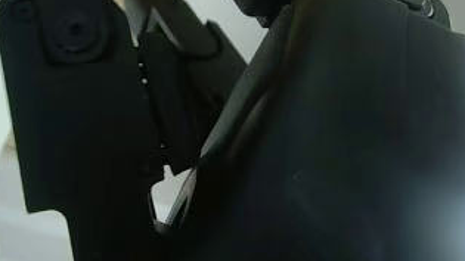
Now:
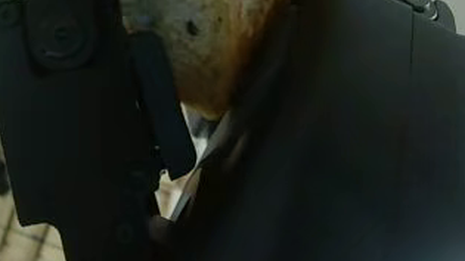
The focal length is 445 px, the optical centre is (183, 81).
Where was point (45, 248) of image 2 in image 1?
hidden
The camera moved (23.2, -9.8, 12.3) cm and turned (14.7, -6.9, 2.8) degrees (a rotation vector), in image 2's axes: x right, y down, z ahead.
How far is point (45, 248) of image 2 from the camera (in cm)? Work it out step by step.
In image 1: hidden, so can't triangulate
Depth ≈ 351.4 cm
